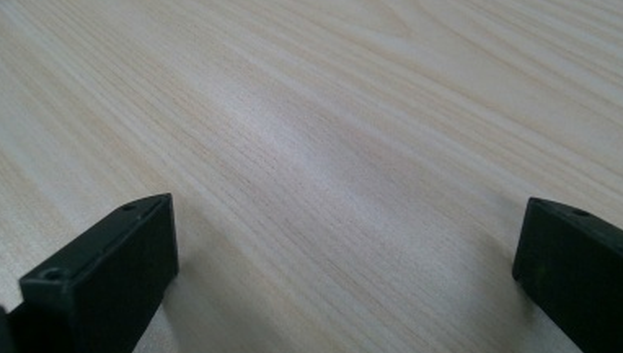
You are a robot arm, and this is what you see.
(1) Depth to the point at (410, 272), please. Measure in inches. Use a full sentence.
Solution: The distance between the lens and the point at (410, 272) is 3.8 inches.
(2) Which would the camera see as farther away: the point at (455, 198) or the point at (243, 66)? Use a full sentence.
Solution: In terms of distance to the camera, between the point at (455, 198) and the point at (243, 66) the larger belongs to the point at (243, 66).
(3) Camera-to-point at (232, 20) range? Measure in inches. Use a full sentence.
Solution: The distance between the lens and the point at (232, 20) is 5.7 inches.
(4) From the camera, how far is the point at (28, 200)? Measure in inches. Use a full sentence.
Solution: The depth at the point at (28, 200) is 4.2 inches.
